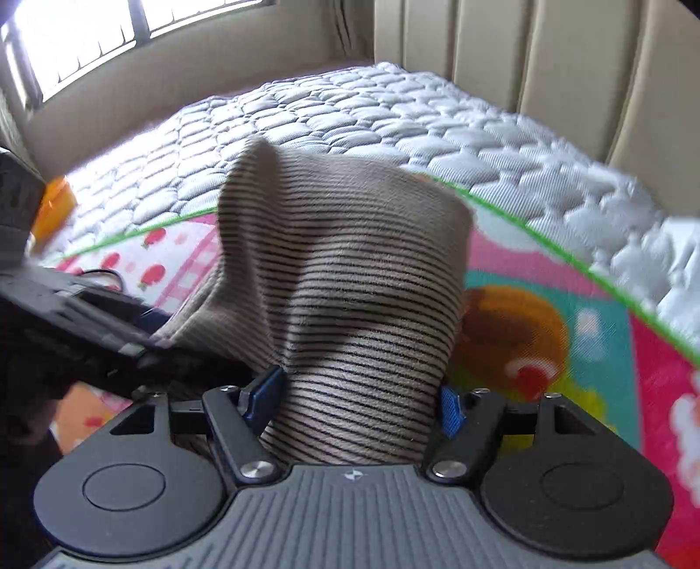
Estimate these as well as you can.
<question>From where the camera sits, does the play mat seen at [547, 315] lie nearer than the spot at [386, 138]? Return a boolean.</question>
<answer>true</answer>
